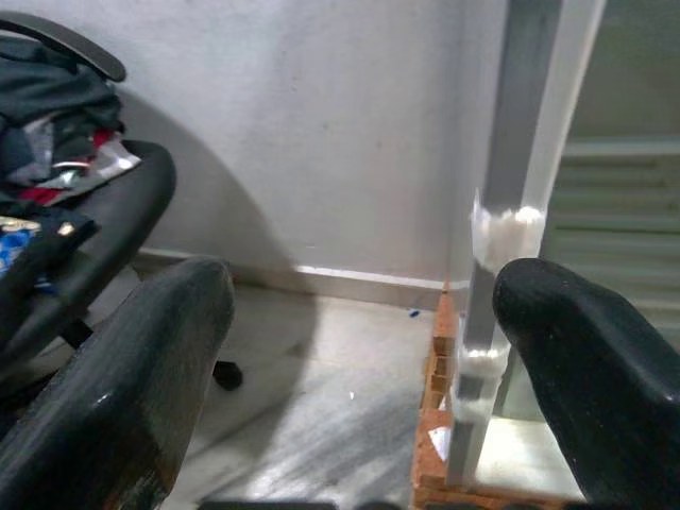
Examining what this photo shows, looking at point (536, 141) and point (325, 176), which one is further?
point (325, 176)

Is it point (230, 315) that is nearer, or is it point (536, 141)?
point (230, 315)

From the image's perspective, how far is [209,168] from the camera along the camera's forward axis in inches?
33.16

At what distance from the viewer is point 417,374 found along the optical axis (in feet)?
2.823

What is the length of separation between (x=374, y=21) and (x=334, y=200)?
0.327 meters

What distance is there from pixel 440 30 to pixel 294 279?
24.27 inches

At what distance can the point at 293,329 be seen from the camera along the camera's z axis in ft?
3.176

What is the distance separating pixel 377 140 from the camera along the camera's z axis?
70.8 cm

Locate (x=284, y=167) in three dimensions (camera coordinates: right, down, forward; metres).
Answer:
(-0.104, -0.162, 0.797)

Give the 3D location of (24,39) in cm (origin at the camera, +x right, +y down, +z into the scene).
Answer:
(-46.1, -31.5, 62.5)

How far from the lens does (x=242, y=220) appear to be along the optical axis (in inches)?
36.18

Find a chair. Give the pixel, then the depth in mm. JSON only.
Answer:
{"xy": [96, 223], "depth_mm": 574}

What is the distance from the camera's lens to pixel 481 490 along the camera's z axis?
0.509 meters

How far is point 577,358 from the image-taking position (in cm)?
7.1

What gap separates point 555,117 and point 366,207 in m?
0.650

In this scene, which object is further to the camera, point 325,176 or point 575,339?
point 325,176

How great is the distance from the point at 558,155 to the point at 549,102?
0.028 meters

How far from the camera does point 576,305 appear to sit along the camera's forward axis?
0.236 ft
